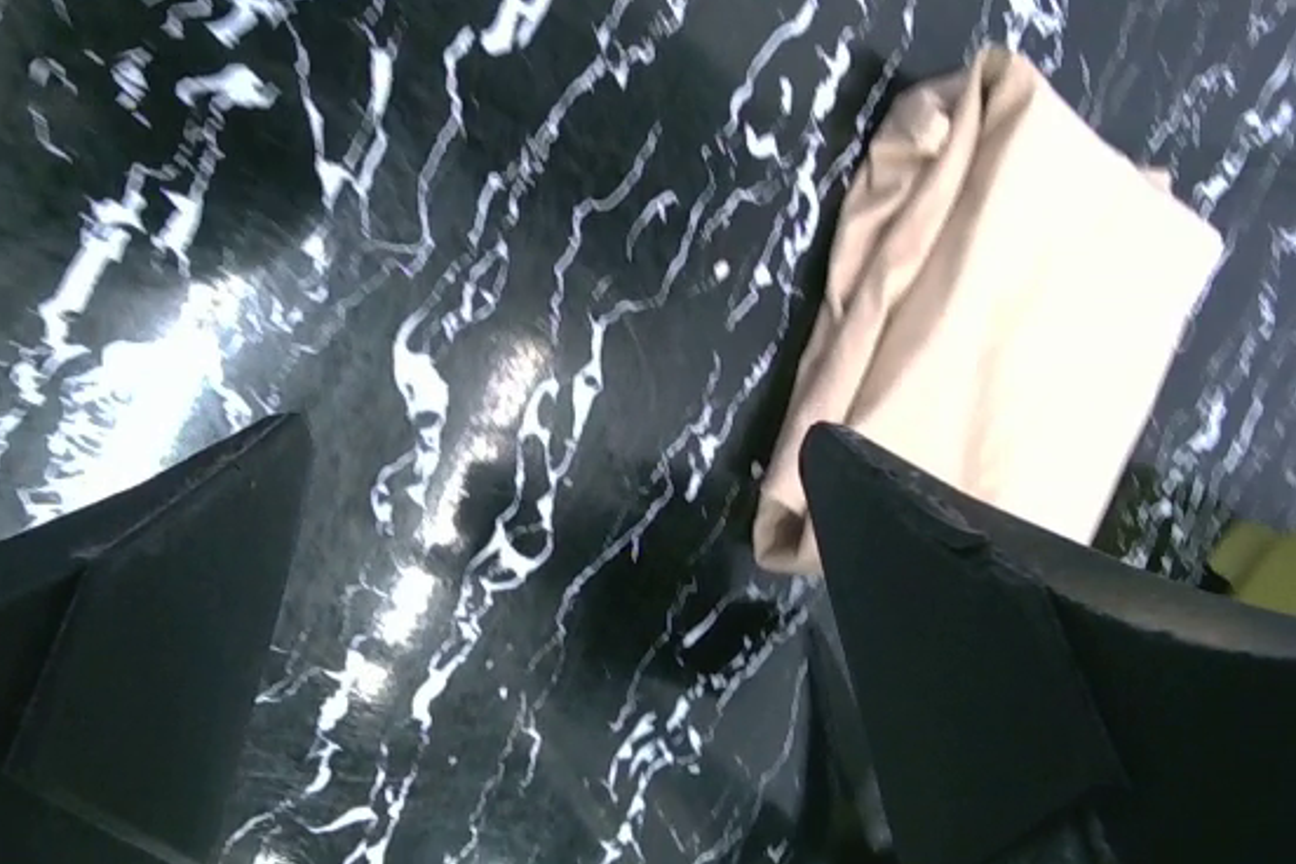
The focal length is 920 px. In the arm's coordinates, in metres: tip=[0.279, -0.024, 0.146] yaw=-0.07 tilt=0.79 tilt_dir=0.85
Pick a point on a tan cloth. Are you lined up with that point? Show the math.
Tan cloth: at (1020, 275)
Where the gripper would land if lowered straight down: (308, 279)
Error right in the picture ≈ 0.301 m
Error up in the picture ≈ -0.024 m
Picture right, in the arm's axes = (cos(yaw), sin(yaw)) = (cos(-0.07), sin(-0.07)) = (0.998, -0.070)
Picture up, in the arm's axes = (-sin(yaw), cos(yaw)) = (0.070, 0.998)
Move = error right × picture right + error up × picture up = 0.301 × (0.998, -0.070) + (-0.024) × (0.070, 0.998) = (0.299, -0.045) m
New position = tip + move = (0.279, -0.024) + (0.299, -0.045) = (0.578, -0.069) m
Length of the move = √(0.299² + (-0.045)²) = 0.302 m
Lined up (within 0.02 m)? 0.302 ≥ 0.02, so no
